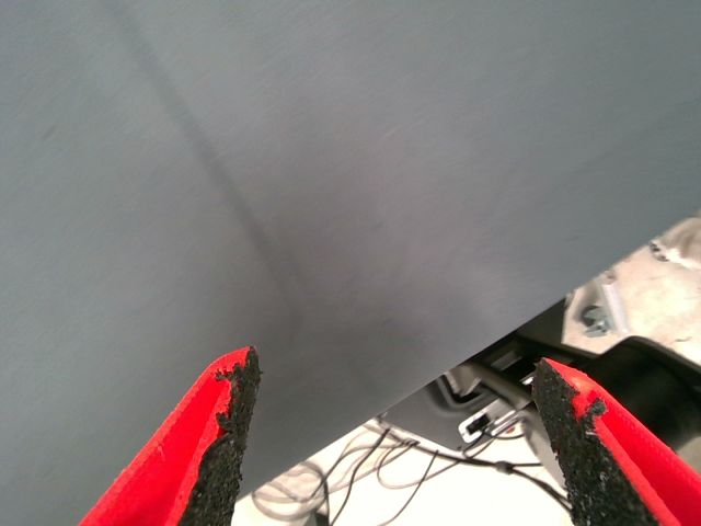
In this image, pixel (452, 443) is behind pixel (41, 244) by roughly 782 mm.
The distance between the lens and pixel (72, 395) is 174 mm.
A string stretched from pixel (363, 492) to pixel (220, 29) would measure 1396 mm.
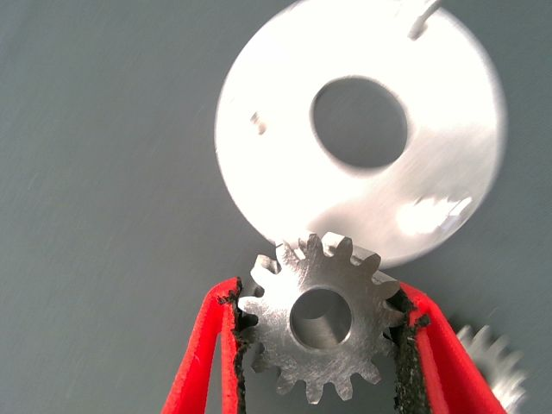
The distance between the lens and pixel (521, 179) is 162 mm.
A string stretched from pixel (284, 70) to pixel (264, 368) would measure 134 mm.
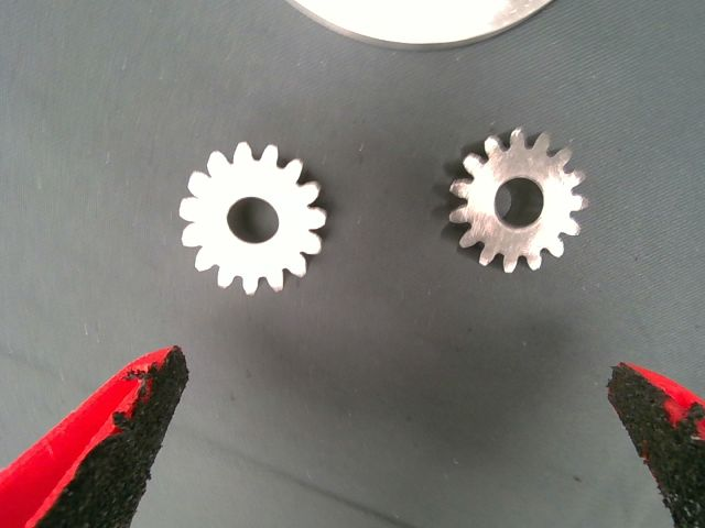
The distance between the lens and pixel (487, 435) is 159 mm.
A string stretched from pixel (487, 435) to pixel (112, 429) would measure 131 mm.
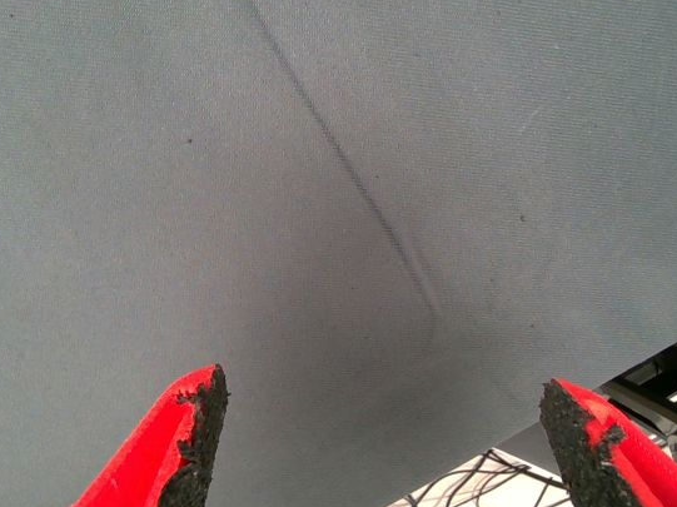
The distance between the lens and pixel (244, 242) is 186 mm.
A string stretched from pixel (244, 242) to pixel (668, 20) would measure 178 mm.
